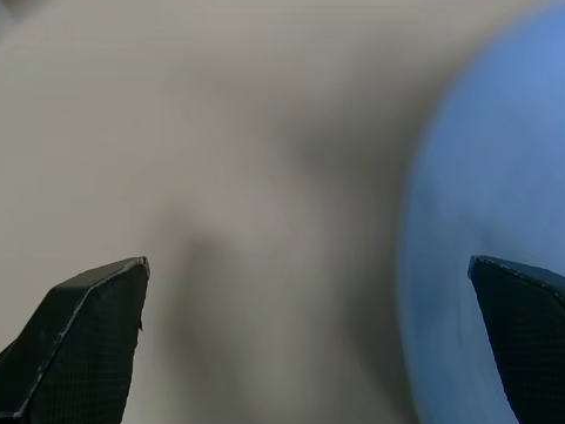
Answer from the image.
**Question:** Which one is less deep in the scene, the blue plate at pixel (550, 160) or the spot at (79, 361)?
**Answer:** The spot at (79, 361).

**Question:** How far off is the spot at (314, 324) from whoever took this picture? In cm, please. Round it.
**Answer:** 11 cm.

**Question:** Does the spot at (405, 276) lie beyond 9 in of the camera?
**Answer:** Nope.

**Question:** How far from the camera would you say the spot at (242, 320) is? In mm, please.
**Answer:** 116 mm.

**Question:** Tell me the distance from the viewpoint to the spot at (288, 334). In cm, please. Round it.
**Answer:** 11 cm.

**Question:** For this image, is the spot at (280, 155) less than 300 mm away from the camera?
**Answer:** Yep.

